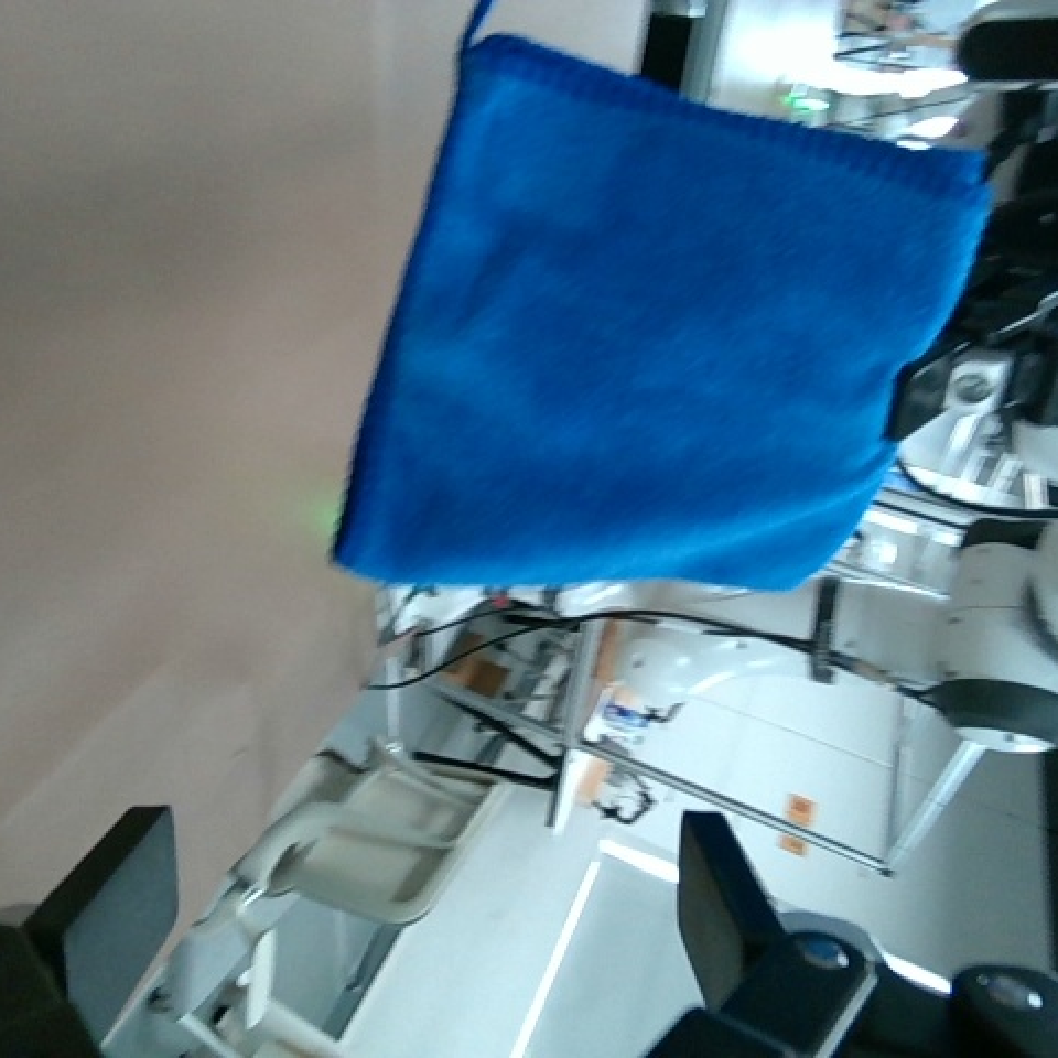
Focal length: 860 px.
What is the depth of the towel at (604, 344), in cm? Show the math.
Physical span ~ 12.2 cm
Endpoints: (405, 282), (882, 431)
Apparent span = sqrt((882 - 405)**2 + (431 - 282)**2) = 500 px
Depth = focal length * physical span / apparent span = 860 * 12.2 / 500 = 21.0 cm
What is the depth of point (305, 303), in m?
0.699
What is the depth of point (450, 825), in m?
1.802
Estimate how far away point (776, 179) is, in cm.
19.0
